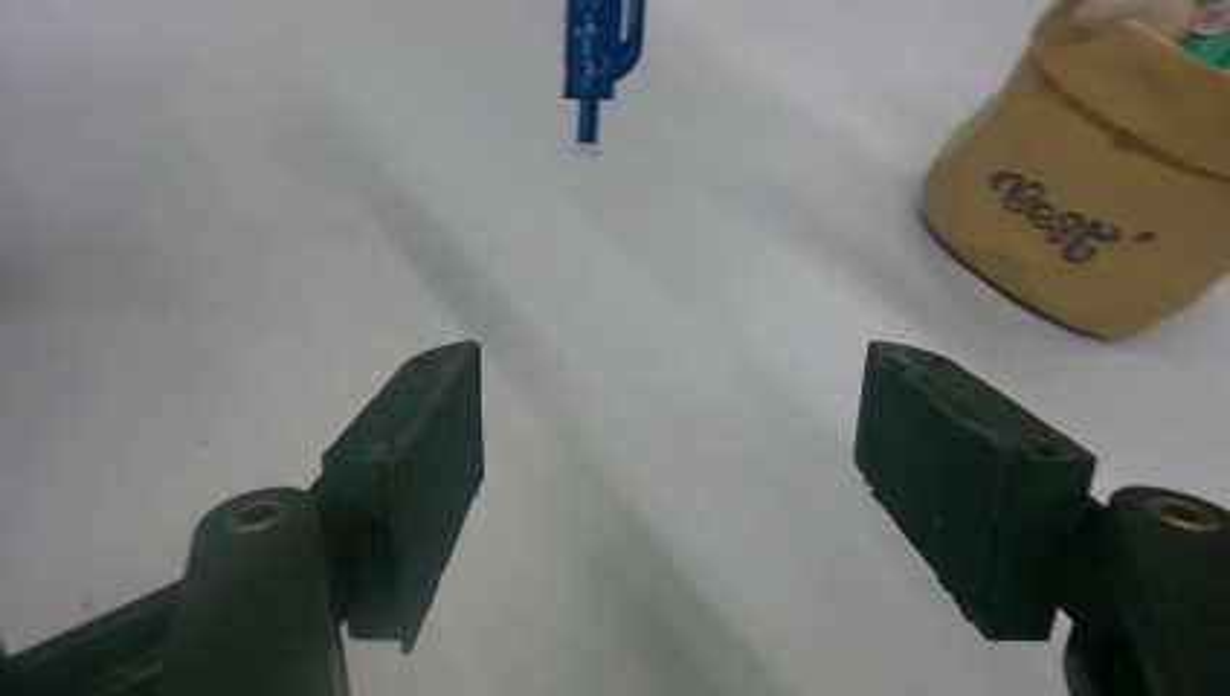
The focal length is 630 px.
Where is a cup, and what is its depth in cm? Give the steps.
Location: (1095, 187)
Edges: (1020, 301), (1194, 58)
Size in the image = sqrt((1194 - 1020)**2 + (301 - 58)**2) = 299 px
True size ~ 7.1 cm
Depth = focal length * true size / size in the image = 630 * 7.1 / 299 = 15.0 cm
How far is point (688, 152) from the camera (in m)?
0.23
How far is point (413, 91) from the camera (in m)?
0.24
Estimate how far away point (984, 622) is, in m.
0.07
